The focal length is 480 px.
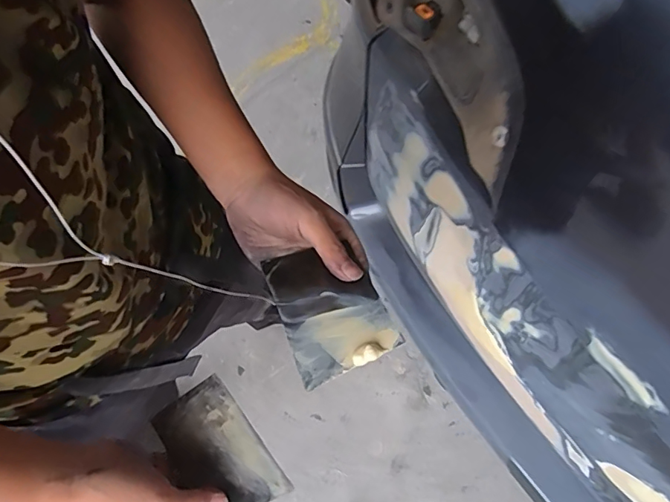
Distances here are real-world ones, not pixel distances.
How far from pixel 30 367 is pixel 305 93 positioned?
4.418 feet

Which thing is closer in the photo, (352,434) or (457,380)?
(457,380)

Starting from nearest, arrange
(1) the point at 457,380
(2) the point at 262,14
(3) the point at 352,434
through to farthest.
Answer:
(1) the point at 457,380 < (3) the point at 352,434 < (2) the point at 262,14

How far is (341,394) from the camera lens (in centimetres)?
126.3

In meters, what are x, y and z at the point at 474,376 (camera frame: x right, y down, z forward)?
(0.220, 0.198, 0.762)

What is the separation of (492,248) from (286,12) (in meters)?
1.473

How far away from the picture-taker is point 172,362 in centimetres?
59.4

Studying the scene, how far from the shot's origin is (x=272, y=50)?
167.1 cm

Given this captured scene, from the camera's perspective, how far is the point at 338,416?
1.253 metres

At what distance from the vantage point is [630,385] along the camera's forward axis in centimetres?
38.6

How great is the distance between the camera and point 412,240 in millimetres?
695

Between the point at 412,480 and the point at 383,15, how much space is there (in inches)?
42.76

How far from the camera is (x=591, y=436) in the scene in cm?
56.9

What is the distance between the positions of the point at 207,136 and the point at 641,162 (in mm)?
363

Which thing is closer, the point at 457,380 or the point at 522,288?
the point at 522,288

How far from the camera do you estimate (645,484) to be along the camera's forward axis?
544 mm

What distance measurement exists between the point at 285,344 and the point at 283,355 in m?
0.030

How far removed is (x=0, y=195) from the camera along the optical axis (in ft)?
0.812

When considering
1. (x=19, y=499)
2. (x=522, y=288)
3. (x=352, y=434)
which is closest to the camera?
(x=19, y=499)

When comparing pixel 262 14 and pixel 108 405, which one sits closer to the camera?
pixel 108 405

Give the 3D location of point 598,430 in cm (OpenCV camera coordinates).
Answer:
(30.6, 20.9, 56.0)

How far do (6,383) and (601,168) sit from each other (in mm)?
555

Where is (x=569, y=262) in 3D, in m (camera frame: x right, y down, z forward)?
(0.191, 0.009, 0.392)
